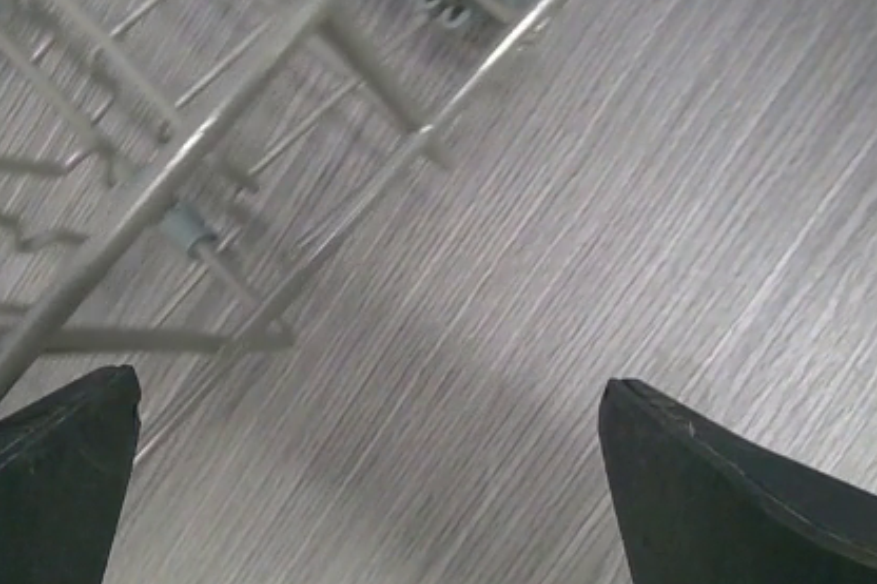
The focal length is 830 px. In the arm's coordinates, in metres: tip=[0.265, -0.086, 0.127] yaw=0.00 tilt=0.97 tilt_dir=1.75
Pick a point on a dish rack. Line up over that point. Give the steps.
Dish rack: at (125, 114)
Going straight down, the gripper lands at: (459, 387)
Gap right in the image ~ -0.116 m
Gap up in the image ~ 0.092 m
Image right, in the arm's axes = (cos(yaw), sin(yaw)) = (cos(0.00), sin(0.00)) = (1.000, 0.000)
Image up, in the arm's axes = (-sin(yaw), cos(yaw)) = (0.000, 1.000)
Move = gap right * image right + gap up * image up = -0.116 * (1.000, 0.000) + 0.092 * (0.000, 1.000) = (-0.116, 0.092) m
New position = tip + move = (0.265, -0.086) + (-0.116, 0.092) = (0.149, 0.006) m
Length of the move = sqrt((-0.116)**2 + 0.092**2) = 0.148 m
Already lined up (within 0.02 m)? 0.148 >= 0.02, so no
